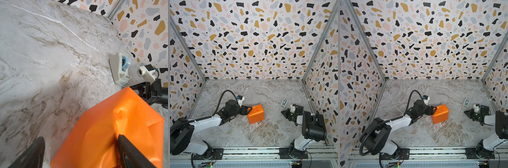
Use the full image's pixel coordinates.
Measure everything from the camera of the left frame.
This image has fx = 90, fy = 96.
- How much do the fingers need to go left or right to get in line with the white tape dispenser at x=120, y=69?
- 14.2cm right, roughly.
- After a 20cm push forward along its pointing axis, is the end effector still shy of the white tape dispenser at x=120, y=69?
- yes
